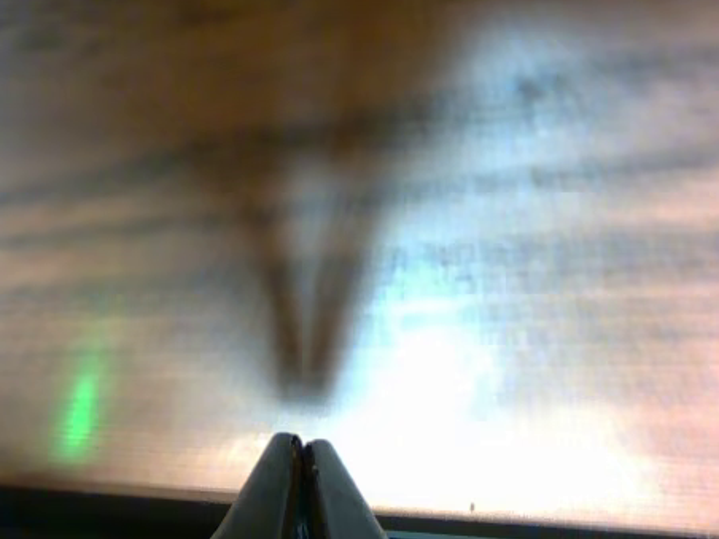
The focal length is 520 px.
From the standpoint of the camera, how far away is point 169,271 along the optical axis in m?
0.063

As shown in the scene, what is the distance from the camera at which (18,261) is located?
0.062m

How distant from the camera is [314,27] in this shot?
0.037 meters

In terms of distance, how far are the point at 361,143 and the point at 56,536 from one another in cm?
17.6

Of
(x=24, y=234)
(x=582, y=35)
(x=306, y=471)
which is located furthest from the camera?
(x=306, y=471)

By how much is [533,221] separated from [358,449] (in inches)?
2.83

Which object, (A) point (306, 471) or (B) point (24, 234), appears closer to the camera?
(B) point (24, 234)

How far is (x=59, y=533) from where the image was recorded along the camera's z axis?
0.155m

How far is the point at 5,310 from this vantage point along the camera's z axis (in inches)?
2.82

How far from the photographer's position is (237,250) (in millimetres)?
59

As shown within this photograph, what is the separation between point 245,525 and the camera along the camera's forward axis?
0.196 ft

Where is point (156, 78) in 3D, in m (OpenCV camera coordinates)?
(-0.017, -0.016, 0.041)

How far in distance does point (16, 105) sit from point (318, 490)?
58 mm

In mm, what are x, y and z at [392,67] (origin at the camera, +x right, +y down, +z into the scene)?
(2, -15, 40)

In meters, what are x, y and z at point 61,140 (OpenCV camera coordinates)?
(-0.028, -0.012, 0.046)

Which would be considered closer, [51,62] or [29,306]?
[51,62]

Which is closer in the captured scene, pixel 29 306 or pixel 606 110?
pixel 606 110

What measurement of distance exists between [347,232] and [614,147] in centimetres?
2.6

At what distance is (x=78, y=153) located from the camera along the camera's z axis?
0.047 m

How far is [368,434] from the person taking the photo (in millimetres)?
104

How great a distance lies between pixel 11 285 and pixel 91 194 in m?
0.026

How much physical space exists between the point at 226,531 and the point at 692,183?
60 millimetres

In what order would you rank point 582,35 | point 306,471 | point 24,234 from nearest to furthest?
point 582,35
point 24,234
point 306,471
